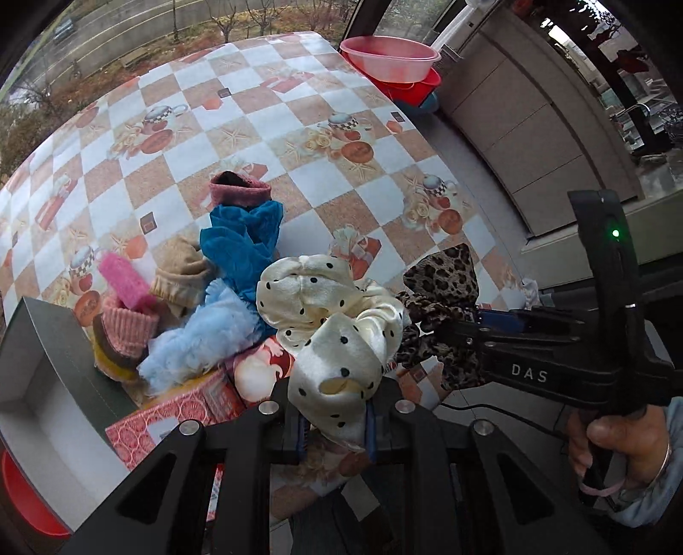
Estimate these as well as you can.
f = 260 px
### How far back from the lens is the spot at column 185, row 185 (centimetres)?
27.1

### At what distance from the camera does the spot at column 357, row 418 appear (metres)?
0.076

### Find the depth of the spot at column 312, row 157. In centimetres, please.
32.4

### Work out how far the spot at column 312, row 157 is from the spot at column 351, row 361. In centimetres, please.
32.7

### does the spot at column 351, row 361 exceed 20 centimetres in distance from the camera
no

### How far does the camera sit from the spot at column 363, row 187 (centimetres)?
33.7

